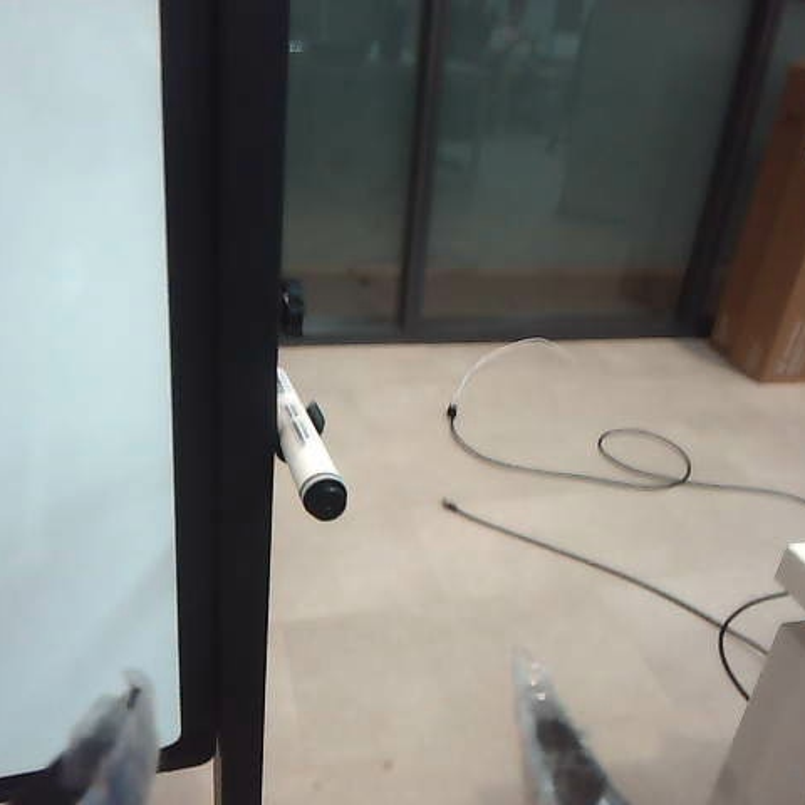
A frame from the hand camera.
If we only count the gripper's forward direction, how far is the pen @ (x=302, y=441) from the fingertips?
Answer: 6.5 in.
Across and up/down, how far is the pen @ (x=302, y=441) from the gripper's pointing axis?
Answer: 1.3 in to the left, 3.0 in down.
